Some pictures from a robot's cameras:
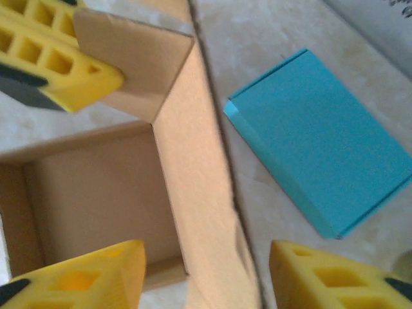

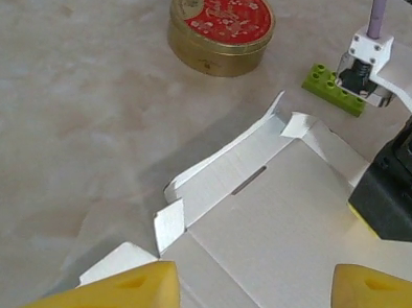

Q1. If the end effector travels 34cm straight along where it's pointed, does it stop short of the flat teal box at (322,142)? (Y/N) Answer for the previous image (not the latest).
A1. N

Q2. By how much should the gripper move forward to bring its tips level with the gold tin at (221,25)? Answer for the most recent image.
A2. About 30.3cm

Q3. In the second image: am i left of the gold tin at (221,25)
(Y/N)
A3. N

